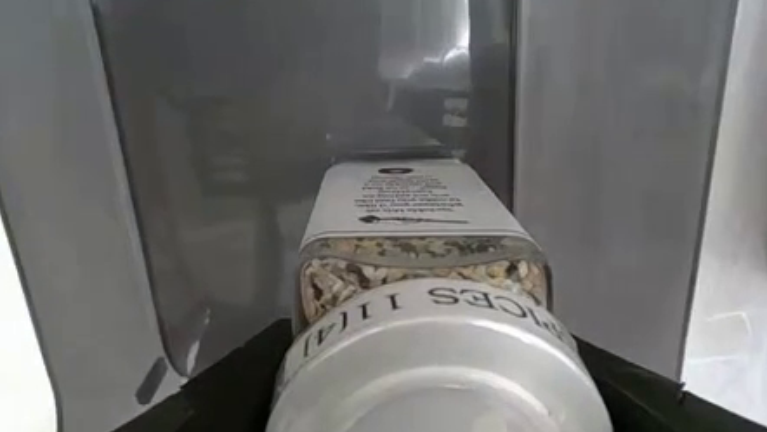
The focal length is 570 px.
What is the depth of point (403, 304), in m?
0.074
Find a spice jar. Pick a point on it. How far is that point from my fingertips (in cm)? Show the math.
Where the fingertips would meet: at (420, 344), depth ~ 10.9 cm
Spice jar: at (432, 288), depth ~ 7.6 cm
Ahead = object depth - fingertip depth = 7.6 - 10.9 = -3.3 cm
Right of the fingertips ~ -0.1 cm
Down from the fingertips ~ -1.3 cm
Distance = sqrt(ahead**2 + right**2 + down**2) = sqrt((-3.3)**2 + (-0.1)**2 + (-1.3)**2) = 3.5 cm
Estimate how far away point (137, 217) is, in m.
0.177
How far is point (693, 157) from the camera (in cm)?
18.2
